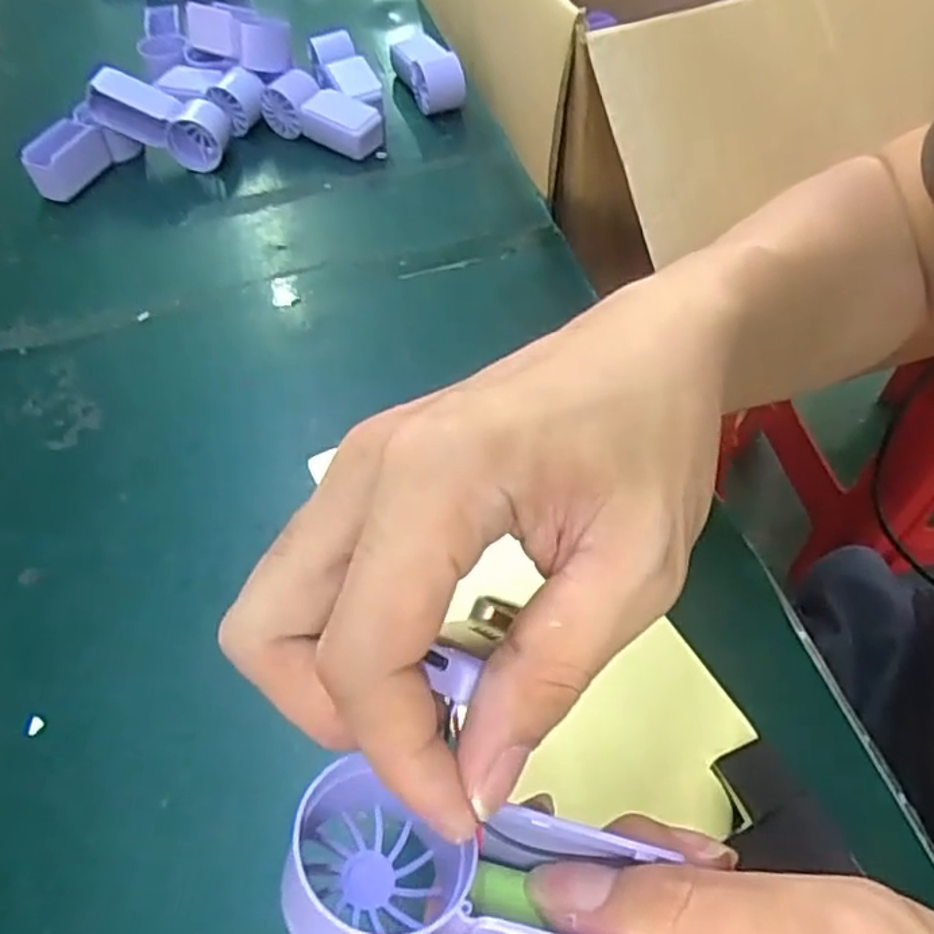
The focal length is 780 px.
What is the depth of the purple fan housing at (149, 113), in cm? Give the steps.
Edge pixels: (89, 80), (226, 151)
Actual span: about 11.2 cm
Apparent span = sqrt((226 - 89)^2 + (151 - 80)^2) = 154 px
Depth = focal length * actual span / apparent span = 780 * 11.2 / 154 = 56.7 cm
